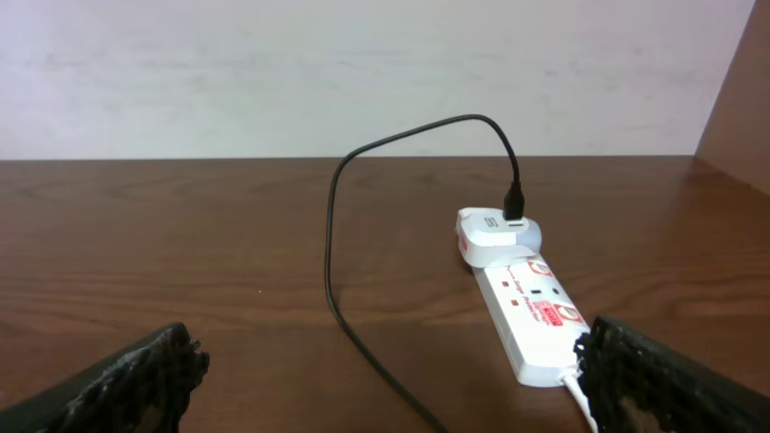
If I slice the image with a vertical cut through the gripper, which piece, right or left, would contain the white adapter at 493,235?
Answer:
right
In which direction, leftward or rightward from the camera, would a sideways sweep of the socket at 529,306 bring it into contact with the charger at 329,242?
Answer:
leftward
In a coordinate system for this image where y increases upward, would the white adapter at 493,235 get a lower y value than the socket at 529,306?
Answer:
no
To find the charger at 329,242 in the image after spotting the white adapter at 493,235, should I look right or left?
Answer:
left
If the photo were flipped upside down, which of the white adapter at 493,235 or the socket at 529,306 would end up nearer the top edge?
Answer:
the socket
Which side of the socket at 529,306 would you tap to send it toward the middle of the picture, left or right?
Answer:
right
